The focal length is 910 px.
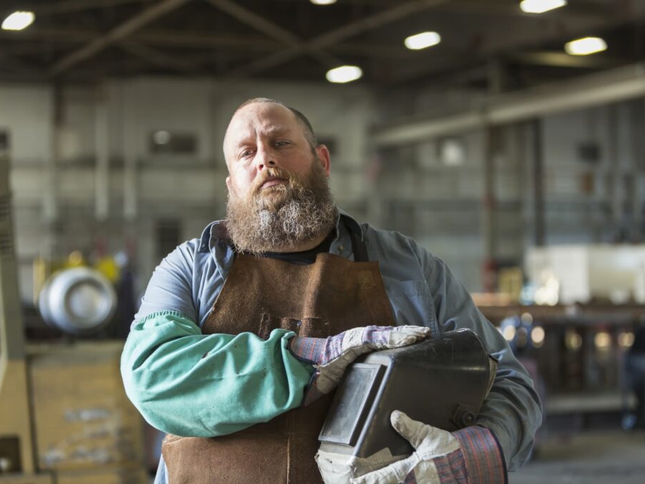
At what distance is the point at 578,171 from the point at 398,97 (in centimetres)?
505

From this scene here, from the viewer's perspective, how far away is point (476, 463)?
1.67m

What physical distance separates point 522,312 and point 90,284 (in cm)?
644

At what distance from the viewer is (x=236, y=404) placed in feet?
5.57

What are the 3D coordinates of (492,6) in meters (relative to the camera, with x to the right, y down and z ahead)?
(2.60, -3.60, 13.93)

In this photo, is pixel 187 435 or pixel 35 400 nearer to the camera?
pixel 187 435

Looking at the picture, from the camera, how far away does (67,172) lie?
20.3 m

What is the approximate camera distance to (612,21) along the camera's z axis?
14.3 m

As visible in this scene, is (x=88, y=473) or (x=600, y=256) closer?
(x=88, y=473)

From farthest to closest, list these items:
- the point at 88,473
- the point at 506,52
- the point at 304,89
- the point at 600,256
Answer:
the point at 304,89 > the point at 506,52 > the point at 600,256 > the point at 88,473

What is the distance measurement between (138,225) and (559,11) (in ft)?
34.3

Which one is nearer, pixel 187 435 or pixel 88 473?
pixel 187 435

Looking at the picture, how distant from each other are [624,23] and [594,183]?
8.48 m

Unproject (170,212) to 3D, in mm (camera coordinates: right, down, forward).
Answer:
(-3494, -686, 20978)

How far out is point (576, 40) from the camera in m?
15.5

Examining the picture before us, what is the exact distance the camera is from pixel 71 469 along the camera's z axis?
15.8ft

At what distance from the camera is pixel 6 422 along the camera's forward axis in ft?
15.5

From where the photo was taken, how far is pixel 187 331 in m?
1.85

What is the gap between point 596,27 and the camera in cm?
1488

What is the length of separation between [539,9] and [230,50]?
809cm

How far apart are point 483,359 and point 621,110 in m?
22.2

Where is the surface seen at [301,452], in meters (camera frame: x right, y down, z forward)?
(-0.04, 0.42, 1.82)

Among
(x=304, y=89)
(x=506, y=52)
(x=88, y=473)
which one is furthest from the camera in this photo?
(x=304, y=89)
